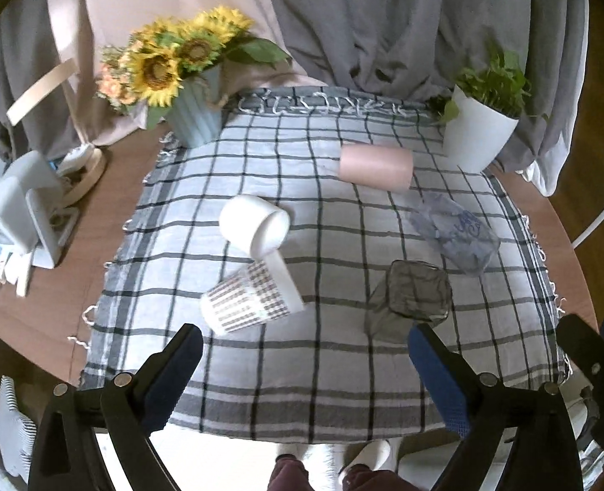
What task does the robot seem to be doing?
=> Handling cups on a table
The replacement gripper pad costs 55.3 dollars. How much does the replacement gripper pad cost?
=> The replacement gripper pad costs 55.3 dollars.
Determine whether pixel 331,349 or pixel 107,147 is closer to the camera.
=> Pixel 331,349.
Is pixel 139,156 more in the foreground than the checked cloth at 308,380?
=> No.
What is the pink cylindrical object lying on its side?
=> A pink cup
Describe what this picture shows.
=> Two dark robot arms reach over a wooden table covered with a checked cloth, where several cups lie on their sides between a vase of sunflowers and a potted plant.
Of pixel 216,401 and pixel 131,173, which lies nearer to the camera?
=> Pixel 216,401.
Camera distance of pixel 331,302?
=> ~29.1 cm.
